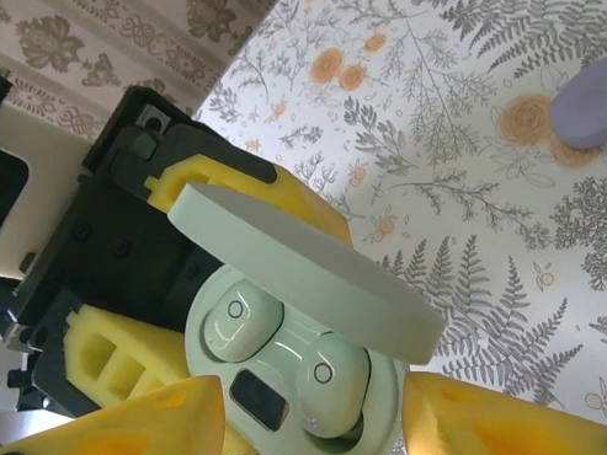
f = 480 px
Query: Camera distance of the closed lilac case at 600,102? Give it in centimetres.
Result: Close to 29.0 cm.
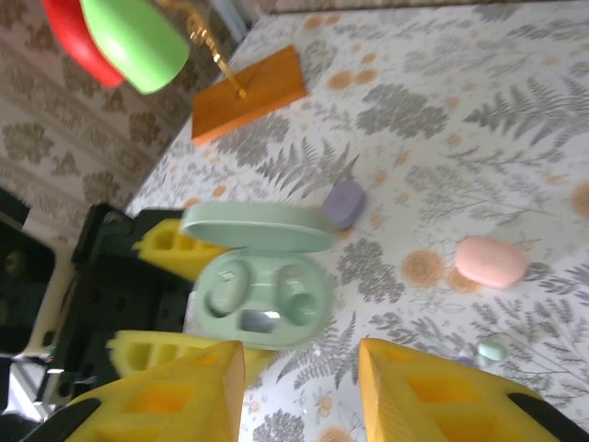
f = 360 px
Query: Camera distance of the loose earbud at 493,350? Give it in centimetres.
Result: Close to 30.4 cm.
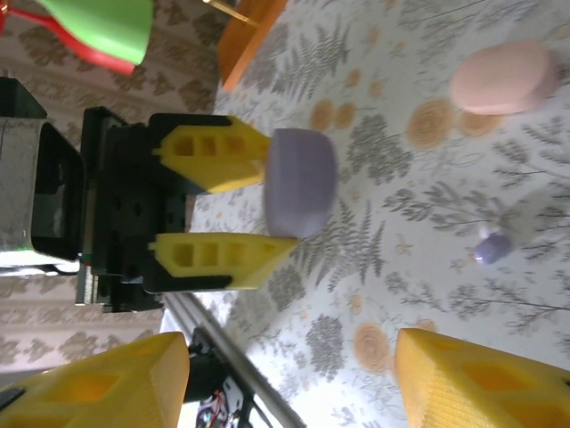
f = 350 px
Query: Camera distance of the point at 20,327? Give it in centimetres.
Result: Close to 65.5 cm.
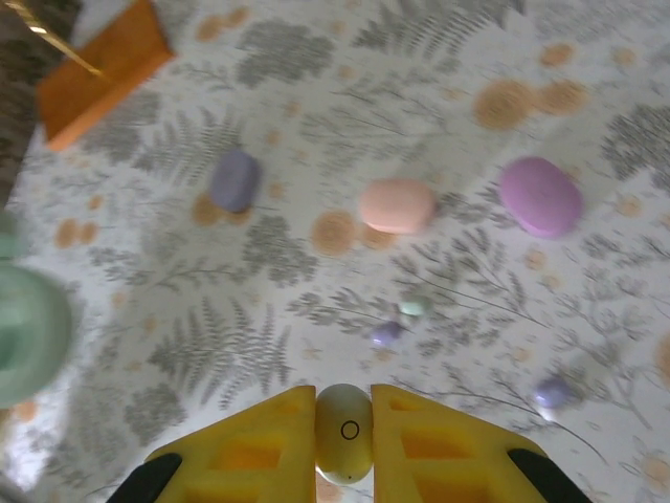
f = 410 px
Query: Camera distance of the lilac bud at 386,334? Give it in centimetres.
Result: Close to 30.3 cm.
